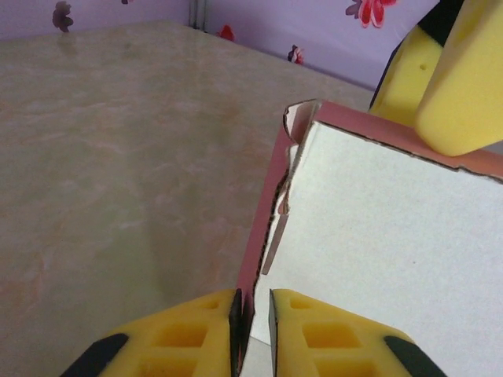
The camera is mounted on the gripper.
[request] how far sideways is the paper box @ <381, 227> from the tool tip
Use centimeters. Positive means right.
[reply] 3.7
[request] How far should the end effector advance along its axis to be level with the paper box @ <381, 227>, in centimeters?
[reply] 0.5
